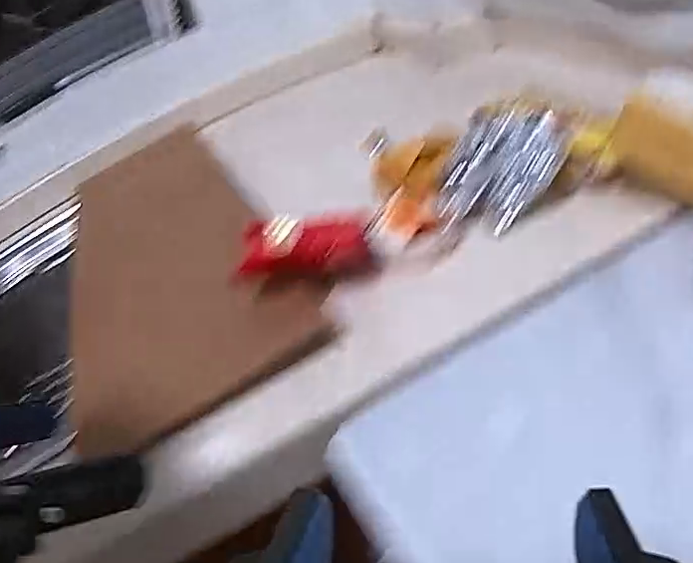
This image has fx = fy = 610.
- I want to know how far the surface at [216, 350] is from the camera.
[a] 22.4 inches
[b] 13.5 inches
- [b] 13.5 inches
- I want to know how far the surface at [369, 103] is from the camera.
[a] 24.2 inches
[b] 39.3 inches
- [a] 24.2 inches
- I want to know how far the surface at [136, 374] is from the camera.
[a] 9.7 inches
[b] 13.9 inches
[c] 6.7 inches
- [b] 13.9 inches
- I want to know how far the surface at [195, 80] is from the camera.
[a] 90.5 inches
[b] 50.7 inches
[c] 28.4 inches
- [c] 28.4 inches
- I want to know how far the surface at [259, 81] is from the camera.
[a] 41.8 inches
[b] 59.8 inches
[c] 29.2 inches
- [c] 29.2 inches
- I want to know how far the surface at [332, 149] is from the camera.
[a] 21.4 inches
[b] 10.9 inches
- [a] 21.4 inches
